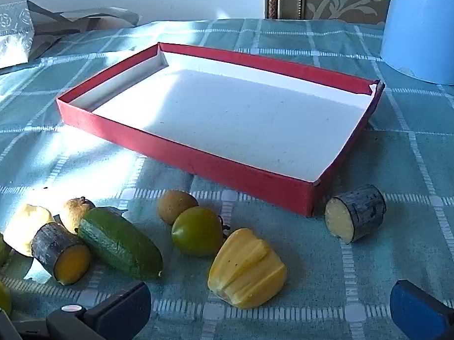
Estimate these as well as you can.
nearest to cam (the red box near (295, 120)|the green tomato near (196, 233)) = green tomato
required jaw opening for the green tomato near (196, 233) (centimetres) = 3
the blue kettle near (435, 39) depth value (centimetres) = 45
